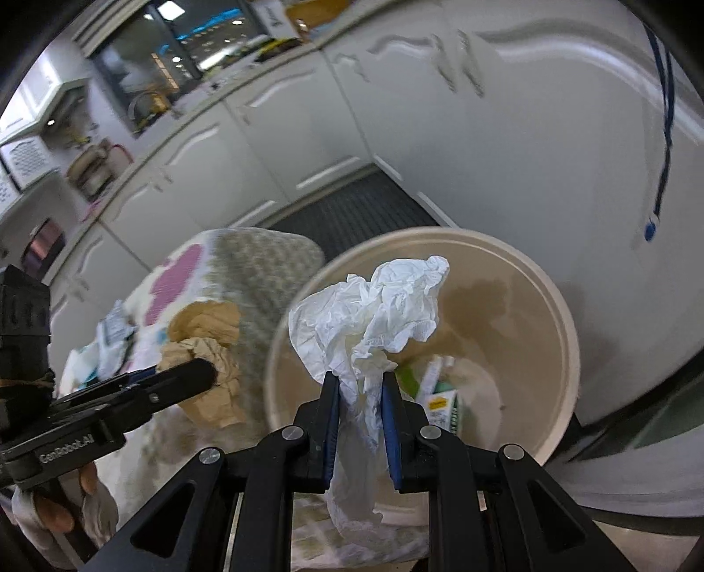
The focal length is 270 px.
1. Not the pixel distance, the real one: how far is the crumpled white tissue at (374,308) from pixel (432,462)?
6.2 centimeters
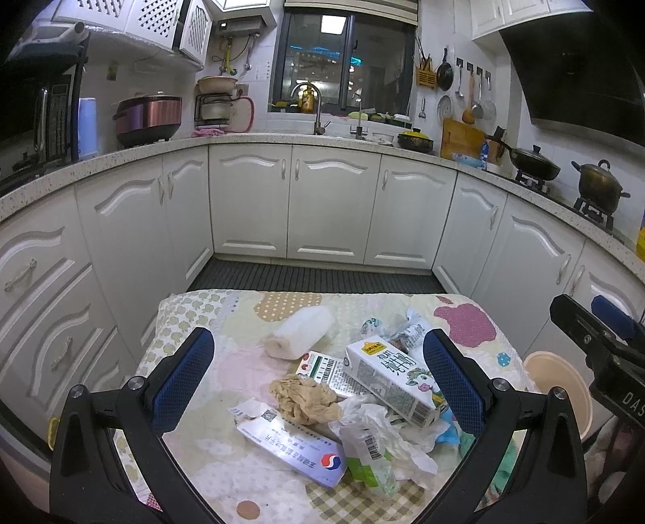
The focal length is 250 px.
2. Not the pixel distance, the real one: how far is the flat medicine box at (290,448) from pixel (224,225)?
134.9 centimeters
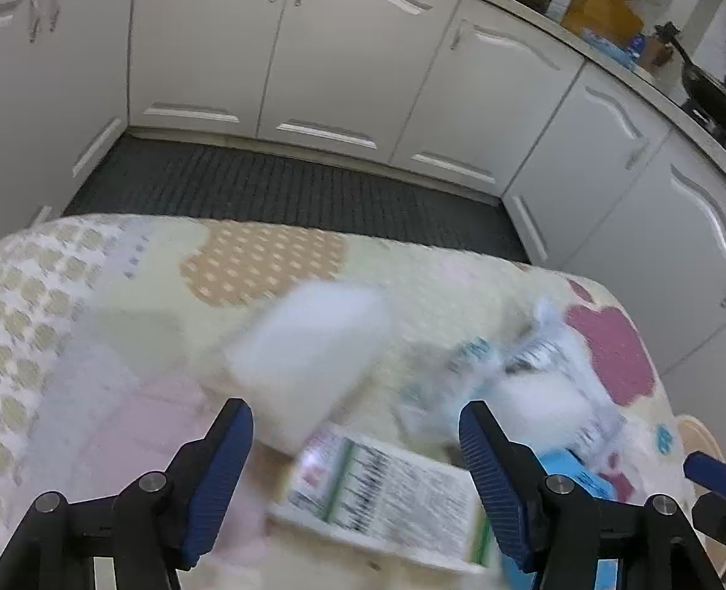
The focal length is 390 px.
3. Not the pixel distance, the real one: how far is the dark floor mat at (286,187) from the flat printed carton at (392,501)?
109.5 centimeters
